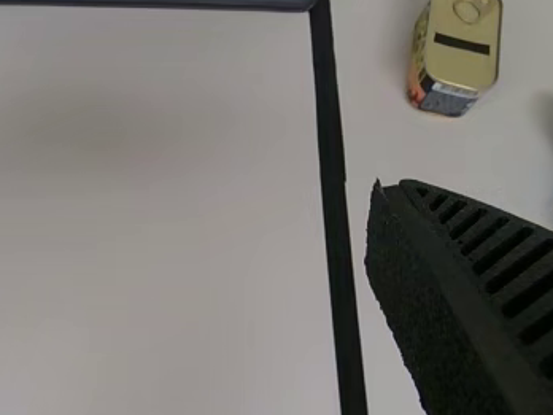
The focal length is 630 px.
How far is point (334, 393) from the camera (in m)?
0.410
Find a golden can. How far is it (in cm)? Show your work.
Location: (458, 32)
Edge pixels: (414, 43), (498, 53)
Size in pixels = √((498 - 414)² + (53 - 43)²) = 85 px
Real size ≈ 6.1 cm
Distance from the camera = focal length × real size / size in pixels = 630 × 6.1 / 85 = 45.2 cm
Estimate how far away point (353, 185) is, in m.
0.472
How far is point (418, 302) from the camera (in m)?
0.092
